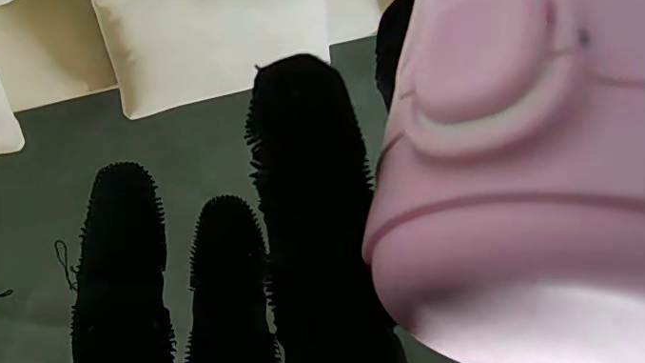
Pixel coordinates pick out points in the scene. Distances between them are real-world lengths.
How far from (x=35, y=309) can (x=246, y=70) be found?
0.393 m

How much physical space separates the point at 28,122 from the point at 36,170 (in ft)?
0.175

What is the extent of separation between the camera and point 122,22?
1.935 ft

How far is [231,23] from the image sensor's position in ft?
2.191

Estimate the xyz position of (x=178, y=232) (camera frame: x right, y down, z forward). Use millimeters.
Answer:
(-183, 65, 639)

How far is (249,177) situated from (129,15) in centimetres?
25.7

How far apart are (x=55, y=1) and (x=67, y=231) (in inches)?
10.28

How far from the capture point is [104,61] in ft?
1.901

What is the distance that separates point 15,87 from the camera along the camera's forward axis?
52.0 centimetres

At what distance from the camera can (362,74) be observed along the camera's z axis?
2.604ft

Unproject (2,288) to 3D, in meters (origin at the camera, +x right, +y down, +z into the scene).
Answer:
(-0.340, 0.114, 0.505)

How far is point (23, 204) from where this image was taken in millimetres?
521

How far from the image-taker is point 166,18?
0.620 meters

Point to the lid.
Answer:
(598,155)

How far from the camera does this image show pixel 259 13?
68.6cm
